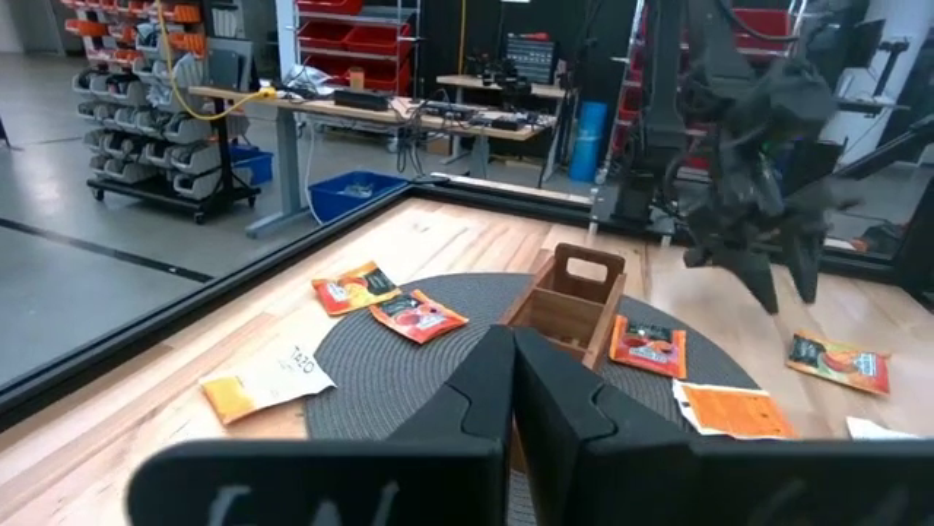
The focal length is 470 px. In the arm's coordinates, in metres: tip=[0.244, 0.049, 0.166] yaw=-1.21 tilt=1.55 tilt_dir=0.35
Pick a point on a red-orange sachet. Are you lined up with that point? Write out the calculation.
Red-orange sachet: at (416, 316)
Spot straight below the gripper: below the image
Gap right in the image ≈ -0.046 m
Gap up in the image ≈ 0.305 m
Image right, in the arm's axes = (cos(yaw), sin(yaw)) = (cos(-1.21), sin(-1.21)) = (0.353, -0.936)
Image up, in the arm's axes = (-sin(yaw), cos(yaw)) = (0.936, 0.353)
Move = gap right × image right + gap up × image up = -0.046 × (0.353, -0.936) + 0.305 × (0.936, 0.353) = (0.269, 0.151) m
New position = tip + move = (0.244, 0.049) + (0.269, 0.151) = (0.513, 0.200) m
Length of the move = √(0.269² + 0.151²) = 0.308 m
Lined up (within 0.02 m)? 0.308 ≥ 0.02, so no
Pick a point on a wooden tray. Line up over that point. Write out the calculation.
Wooden tray: at (565, 306)
Spot straight below the gripper: below the image
Gap right in the image ≈ 0.081 m
Gap up in the image ≈ 0.266 m
Image right, in the arm's axes = (cos(yaw), sin(yaw)) = (cos(-1.21), sin(-1.21)) = (0.353, -0.936)
Image up, in the arm's axes = (-sin(yaw), cos(yaw)) = (0.936, 0.353)
Move = gap right × image right + gap up × image up = 0.081 × (0.353, -0.936) + 0.266 × (0.936, 0.353) = (0.278, 0.018) m
New position = tip + move = (0.244, 0.049) + (0.278, 0.018) = (0.522, 0.067) m
Length of the move = √(0.278² + 0.018²) = 0.279 m
Lined up already (within 0.02 m)? 0.279 ≥ 0.02, so no
